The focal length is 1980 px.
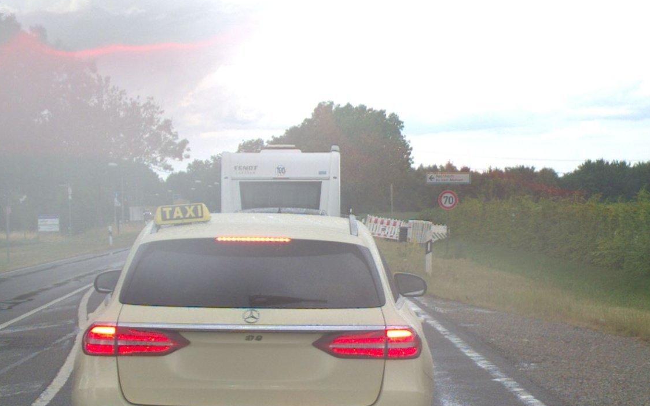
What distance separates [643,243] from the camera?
1743 inches

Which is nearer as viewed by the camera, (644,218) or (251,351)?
(251,351)

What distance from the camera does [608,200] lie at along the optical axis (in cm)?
5226

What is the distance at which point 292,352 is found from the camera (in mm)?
9223

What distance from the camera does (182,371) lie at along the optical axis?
9243 mm

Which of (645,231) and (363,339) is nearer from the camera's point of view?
(363,339)

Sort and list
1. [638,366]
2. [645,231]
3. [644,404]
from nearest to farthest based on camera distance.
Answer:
[644,404] < [638,366] < [645,231]

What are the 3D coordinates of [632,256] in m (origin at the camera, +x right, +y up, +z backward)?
(7.08, -1.22, -45.71)

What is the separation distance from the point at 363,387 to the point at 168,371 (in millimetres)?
909

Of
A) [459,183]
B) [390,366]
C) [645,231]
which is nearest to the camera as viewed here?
[390,366]

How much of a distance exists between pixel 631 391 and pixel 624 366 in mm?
2836

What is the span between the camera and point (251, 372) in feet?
30.5

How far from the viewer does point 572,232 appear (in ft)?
186

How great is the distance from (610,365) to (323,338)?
35.5 ft

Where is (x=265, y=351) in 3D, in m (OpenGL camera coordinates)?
(-0.28, -0.69, -9.26)

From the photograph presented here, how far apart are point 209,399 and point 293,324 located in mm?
524

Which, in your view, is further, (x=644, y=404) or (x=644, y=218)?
(x=644, y=218)

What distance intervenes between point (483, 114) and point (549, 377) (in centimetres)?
4433

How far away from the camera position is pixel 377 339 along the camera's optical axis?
9.19m

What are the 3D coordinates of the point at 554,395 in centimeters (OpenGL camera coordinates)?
(186, -155, -1605)

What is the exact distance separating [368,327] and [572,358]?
478 inches

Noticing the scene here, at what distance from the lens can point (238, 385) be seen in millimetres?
9214

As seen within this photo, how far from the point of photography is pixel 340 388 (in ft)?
30.3
